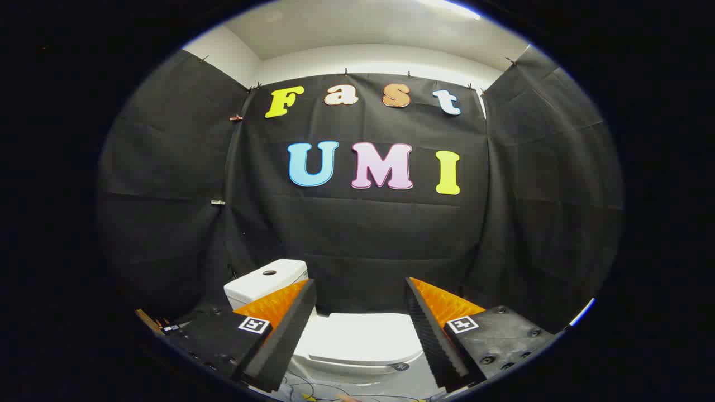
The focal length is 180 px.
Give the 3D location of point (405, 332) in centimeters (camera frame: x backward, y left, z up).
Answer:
(-48.8, -14.8, -49.8)

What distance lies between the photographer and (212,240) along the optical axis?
2.807 feet

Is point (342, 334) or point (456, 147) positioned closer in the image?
point (342, 334)

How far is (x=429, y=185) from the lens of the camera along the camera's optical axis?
98.9 cm

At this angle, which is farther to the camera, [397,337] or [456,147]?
[456,147]

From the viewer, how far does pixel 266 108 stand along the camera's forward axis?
1.067m

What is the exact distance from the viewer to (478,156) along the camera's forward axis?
1001 mm

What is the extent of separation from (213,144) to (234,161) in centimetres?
23.0

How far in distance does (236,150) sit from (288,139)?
0.425 meters

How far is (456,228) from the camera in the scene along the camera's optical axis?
96.9cm

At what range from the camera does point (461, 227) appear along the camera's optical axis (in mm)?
970

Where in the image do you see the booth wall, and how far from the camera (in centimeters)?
(357, 240), 96.5 centimeters

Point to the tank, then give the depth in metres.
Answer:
(267, 282), 0.399 metres

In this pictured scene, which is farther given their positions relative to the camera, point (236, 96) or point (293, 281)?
point (236, 96)

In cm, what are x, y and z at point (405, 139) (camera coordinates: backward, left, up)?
(-102.1, -25.7, 48.0)

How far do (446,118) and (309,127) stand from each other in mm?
933

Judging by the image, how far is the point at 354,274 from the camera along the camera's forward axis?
3.128 ft

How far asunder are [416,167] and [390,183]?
7.89 inches

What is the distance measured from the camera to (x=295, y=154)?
1.013m
